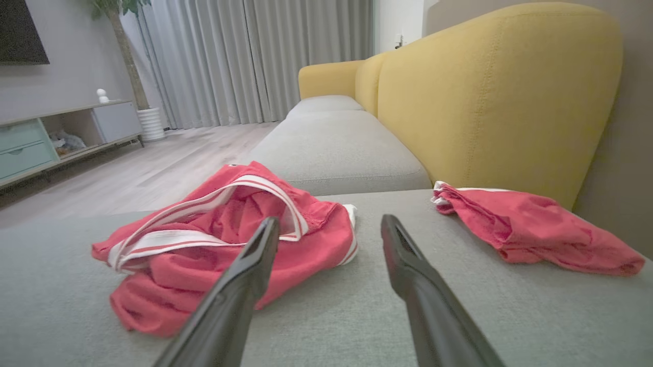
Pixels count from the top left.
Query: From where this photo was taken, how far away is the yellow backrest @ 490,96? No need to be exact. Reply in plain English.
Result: Along the camera's viewing axis, the yellow backrest @ 490,96 is 48 cm out.
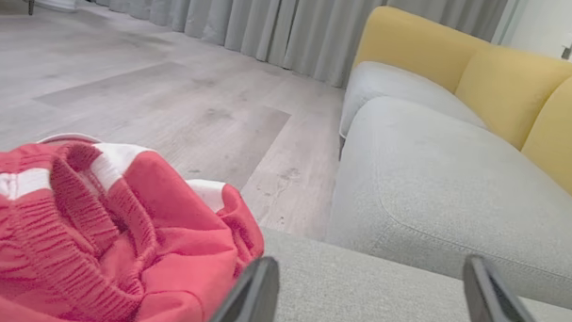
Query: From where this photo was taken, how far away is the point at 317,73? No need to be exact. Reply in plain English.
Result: Along the camera's viewing axis, the point at 317,73 is 375 cm out.
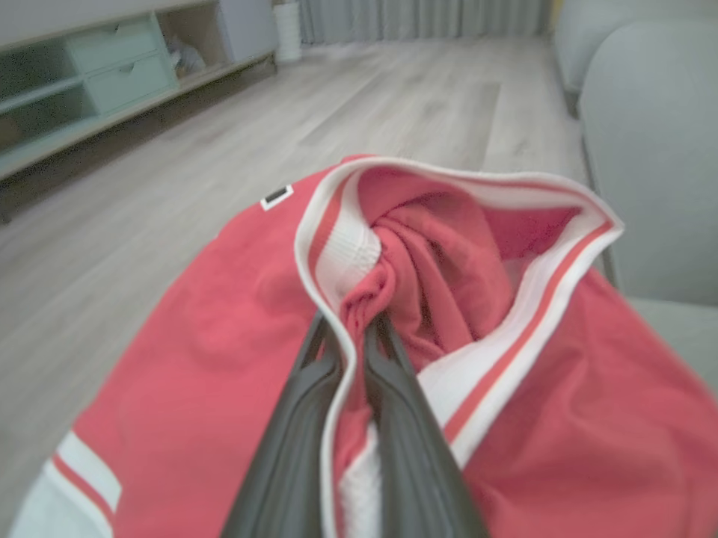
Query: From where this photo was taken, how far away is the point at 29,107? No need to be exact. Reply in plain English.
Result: Along the camera's viewing axis, the point at 29,107 is 144 cm out.
